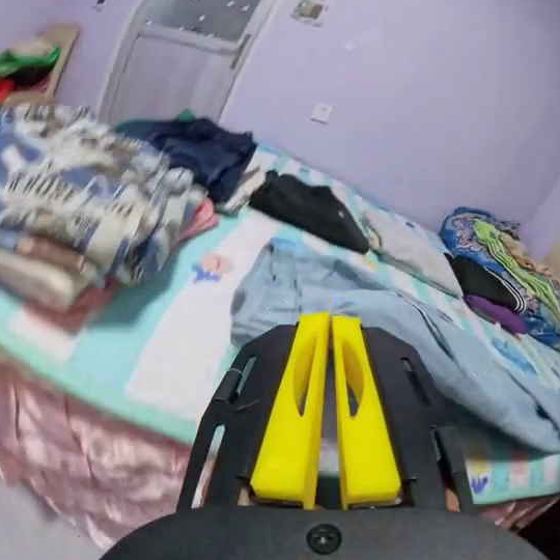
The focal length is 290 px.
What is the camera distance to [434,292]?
2.662 ft

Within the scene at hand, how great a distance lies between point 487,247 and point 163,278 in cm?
160.5

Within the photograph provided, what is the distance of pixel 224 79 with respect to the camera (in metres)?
1.51

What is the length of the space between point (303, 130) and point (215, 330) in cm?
158.0

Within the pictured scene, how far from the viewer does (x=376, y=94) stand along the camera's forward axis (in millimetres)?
1436

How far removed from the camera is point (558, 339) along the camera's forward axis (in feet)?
3.14

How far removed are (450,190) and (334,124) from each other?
2.751 ft

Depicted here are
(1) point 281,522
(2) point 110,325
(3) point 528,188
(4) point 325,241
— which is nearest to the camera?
(1) point 281,522

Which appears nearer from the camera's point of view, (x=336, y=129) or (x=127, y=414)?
(x=127, y=414)

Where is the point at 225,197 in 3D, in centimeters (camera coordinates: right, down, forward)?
(-11.4, -16.9, 59.3)

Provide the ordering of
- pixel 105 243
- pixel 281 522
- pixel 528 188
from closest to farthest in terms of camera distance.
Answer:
pixel 281 522, pixel 105 243, pixel 528 188

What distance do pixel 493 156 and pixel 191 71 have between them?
1.94 metres

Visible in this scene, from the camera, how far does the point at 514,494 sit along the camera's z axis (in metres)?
0.28

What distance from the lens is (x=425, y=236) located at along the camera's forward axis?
1518mm

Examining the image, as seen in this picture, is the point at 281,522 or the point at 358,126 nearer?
the point at 281,522

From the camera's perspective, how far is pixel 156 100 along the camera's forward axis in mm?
1598

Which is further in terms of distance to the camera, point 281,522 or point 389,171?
point 389,171

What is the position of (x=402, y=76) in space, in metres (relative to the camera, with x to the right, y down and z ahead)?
(0.641, -1.195, 1.358)

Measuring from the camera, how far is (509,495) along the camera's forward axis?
0.930ft

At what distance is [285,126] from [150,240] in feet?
5.15

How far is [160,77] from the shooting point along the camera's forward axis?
1.53 meters

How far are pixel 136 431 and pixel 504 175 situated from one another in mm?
2208

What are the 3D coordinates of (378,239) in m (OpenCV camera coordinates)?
(0.294, -0.129, 0.851)
